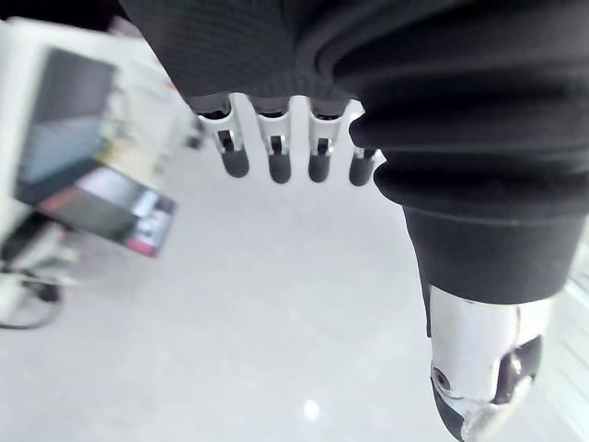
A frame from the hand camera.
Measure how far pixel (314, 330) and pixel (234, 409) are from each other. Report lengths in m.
Just about 0.311 m.

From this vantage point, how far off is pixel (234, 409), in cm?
Maybe 59.9 cm.

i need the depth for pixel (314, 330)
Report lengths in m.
Roughly 0.837 m from the viewpoint.

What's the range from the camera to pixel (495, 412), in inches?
That's 4.8 in.

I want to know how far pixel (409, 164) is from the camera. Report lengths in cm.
Somewhere near 7.5 cm.

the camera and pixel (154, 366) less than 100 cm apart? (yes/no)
Yes

